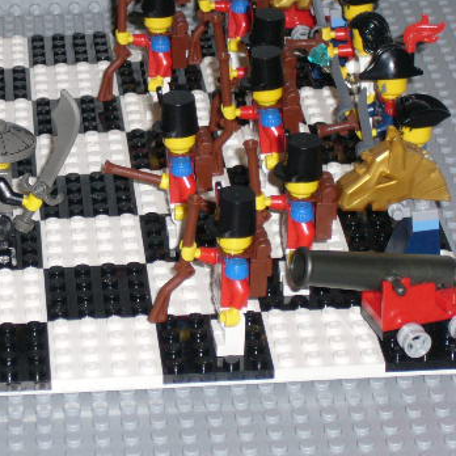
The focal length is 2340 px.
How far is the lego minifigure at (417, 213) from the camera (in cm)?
73.6
